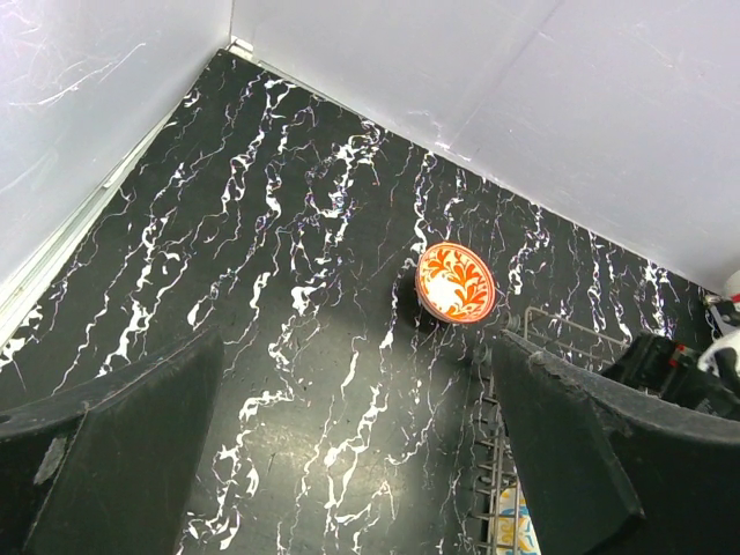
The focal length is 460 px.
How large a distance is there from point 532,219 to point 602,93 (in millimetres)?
224

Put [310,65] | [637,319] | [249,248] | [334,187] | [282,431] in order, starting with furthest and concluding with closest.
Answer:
[637,319], [310,65], [334,187], [249,248], [282,431]

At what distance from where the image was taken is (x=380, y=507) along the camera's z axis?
0.504m

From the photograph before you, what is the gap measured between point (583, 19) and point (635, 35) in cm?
6.9

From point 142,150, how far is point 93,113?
95 mm

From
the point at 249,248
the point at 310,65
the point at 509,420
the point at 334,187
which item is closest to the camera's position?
the point at 509,420

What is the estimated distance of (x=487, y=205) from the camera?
2.495ft

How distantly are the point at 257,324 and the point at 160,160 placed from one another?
0.255m

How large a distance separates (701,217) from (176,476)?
0.900 m

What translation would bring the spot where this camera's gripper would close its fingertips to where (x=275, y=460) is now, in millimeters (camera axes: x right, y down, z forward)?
(-91, 175, 337)

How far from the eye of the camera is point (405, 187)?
713 millimetres

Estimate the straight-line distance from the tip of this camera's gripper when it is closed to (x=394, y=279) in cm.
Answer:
48.9

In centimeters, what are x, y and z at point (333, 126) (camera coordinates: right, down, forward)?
(-4.4, -24.3, 71.5)

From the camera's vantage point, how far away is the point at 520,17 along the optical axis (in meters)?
0.585

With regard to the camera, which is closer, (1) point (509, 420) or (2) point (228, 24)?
(1) point (509, 420)

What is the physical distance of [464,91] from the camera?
0.687 meters

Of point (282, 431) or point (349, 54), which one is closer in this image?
point (282, 431)

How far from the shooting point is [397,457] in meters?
0.533

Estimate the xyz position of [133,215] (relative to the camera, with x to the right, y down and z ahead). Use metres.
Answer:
(-0.276, -0.078, 0.544)

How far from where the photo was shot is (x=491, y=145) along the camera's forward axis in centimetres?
74.7

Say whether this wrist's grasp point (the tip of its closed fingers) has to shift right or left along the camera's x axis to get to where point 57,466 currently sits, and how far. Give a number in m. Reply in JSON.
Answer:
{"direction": "left", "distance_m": 0.046}

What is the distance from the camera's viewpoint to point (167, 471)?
108 millimetres

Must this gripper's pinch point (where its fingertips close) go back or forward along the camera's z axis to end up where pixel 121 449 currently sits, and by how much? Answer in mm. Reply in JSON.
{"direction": "back", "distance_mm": 61}

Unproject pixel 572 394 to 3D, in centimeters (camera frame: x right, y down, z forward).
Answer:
(4.2, 2.3, 9.0)

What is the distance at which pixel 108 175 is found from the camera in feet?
1.820

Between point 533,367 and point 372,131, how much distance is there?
2.244ft

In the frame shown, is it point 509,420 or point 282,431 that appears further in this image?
point 282,431
